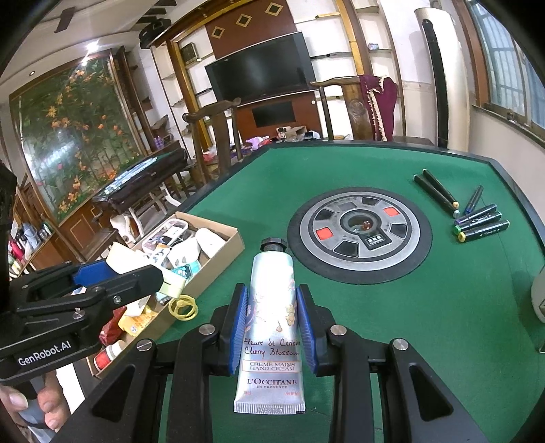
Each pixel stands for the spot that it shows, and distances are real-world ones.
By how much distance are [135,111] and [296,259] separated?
12.200 feet

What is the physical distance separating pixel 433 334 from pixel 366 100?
1201mm

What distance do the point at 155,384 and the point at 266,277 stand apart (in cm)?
8.0

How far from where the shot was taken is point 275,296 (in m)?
0.109

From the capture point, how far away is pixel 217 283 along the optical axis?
0.935ft

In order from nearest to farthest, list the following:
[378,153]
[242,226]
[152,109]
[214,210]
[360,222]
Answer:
[360,222]
[242,226]
[214,210]
[378,153]
[152,109]

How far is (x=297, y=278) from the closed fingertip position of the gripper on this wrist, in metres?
0.133

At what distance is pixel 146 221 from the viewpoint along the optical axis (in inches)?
98.29

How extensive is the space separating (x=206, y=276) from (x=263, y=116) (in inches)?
96.12

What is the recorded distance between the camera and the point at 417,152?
46.6 centimetres

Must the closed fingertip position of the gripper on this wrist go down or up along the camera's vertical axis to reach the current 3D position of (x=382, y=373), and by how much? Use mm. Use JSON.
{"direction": "down", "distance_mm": 18}

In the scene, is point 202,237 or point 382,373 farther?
point 202,237

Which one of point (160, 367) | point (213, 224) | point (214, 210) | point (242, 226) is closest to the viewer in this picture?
point (160, 367)

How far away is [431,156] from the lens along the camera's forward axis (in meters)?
0.433

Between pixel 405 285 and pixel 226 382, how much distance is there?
0.223 meters

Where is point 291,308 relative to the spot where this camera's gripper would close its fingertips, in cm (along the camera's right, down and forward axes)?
(1.1, 0.3, -2.2)

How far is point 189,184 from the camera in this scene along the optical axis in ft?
8.699

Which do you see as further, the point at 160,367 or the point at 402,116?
the point at 402,116

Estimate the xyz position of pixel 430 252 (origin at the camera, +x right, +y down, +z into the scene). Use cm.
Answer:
(21.8, 2.3, 22.1)

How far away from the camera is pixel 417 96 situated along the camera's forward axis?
1339 mm

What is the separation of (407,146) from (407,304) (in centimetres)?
54.1

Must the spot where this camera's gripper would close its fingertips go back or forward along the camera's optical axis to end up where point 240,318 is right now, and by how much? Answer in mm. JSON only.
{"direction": "back", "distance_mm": 36}

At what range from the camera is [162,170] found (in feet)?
5.259

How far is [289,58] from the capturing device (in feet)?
5.056

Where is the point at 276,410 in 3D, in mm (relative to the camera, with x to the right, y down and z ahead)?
(3, 80, 71)

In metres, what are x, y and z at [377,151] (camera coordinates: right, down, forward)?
(0.315, -0.244, 0.517)

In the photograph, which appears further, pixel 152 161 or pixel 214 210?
pixel 152 161
